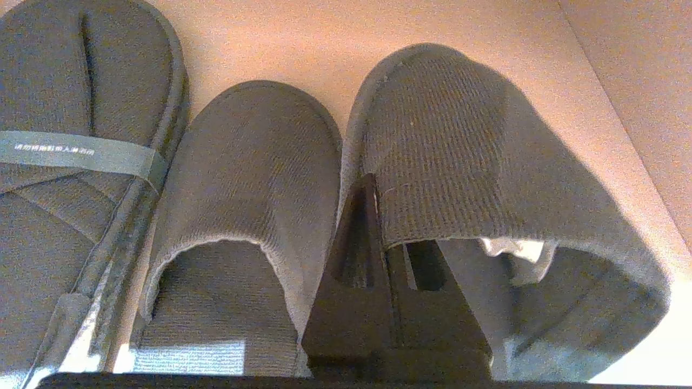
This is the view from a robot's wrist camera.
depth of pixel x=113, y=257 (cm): 19.3
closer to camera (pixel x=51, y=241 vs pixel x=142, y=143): pixel x=51, y=241
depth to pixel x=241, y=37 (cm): 30.2
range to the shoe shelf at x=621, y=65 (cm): 37.1
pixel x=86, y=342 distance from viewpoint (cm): 17.5
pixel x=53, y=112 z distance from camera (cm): 19.9
